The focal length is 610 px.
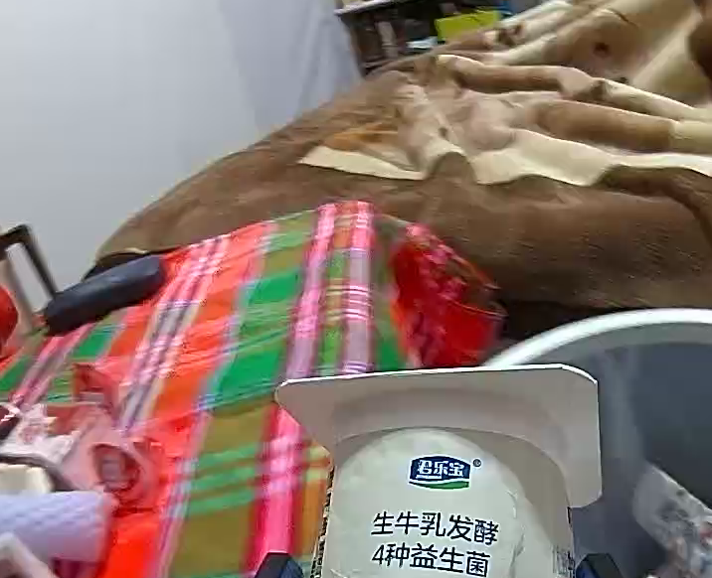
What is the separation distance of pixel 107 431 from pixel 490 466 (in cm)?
31.7

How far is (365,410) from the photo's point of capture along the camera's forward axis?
113 mm

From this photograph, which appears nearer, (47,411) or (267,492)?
(267,492)

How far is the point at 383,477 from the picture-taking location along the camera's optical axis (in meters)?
0.103

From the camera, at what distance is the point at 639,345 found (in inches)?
11.83

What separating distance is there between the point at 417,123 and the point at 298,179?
201 millimetres

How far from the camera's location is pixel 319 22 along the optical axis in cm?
225.4

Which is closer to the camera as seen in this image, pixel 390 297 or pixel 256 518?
pixel 256 518

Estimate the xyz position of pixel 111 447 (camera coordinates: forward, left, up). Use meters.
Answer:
(0.307, 0.134, -0.080)

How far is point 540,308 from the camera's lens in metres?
0.525

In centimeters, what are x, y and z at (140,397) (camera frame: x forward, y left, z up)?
(41.0, 15.3, -7.1)

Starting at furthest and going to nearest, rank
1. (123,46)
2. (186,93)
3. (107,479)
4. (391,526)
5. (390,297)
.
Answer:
(186,93)
(123,46)
(390,297)
(107,479)
(391,526)

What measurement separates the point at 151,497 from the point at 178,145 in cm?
154.1

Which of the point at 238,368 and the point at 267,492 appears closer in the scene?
the point at 267,492

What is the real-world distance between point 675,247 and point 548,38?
0.697 metres

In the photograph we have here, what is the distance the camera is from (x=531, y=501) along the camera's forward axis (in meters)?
0.099

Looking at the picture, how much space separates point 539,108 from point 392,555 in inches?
33.91

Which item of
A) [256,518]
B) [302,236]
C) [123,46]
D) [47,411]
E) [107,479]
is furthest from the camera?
[123,46]

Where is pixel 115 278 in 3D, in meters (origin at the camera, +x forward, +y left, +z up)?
(0.591, 0.243, 0.019)

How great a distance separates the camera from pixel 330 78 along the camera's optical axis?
2306 mm

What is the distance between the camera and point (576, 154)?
2.291 ft

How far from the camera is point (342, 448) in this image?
0.115m
